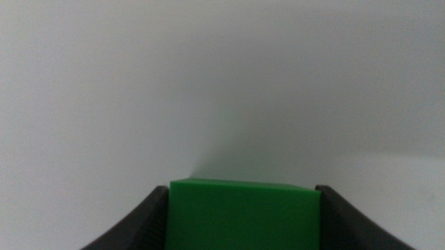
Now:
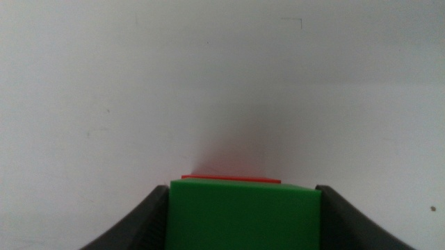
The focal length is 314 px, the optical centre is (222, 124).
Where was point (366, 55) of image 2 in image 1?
out of view
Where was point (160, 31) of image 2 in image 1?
out of view
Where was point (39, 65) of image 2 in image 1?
out of view
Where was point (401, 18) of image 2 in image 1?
out of view
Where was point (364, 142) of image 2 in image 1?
out of view
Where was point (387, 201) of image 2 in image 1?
out of view
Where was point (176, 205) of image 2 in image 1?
on the gripper
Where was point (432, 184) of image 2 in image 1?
out of view
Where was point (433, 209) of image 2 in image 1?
out of view
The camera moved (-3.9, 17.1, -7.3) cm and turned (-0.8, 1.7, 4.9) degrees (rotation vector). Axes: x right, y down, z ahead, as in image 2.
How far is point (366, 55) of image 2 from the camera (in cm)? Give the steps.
Match in image 1: out of view, so can't triangulate
Depth ≈ 22.5 cm
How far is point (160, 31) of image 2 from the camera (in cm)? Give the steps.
Match in image 1: out of view, so can't triangulate
Depth ≈ 21.8 cm
